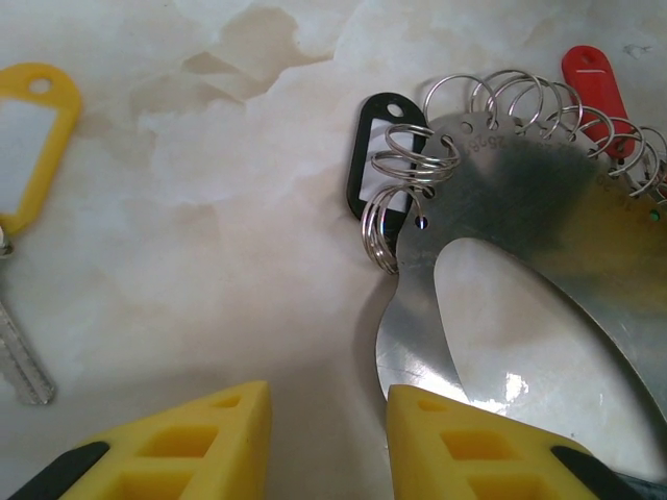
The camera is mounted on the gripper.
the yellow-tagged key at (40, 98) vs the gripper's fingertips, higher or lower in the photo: higher
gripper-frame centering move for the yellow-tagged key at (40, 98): 76 millimeters left; 62 millimeters up
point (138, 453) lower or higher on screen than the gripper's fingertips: lower
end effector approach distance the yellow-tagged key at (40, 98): 43 millimeters
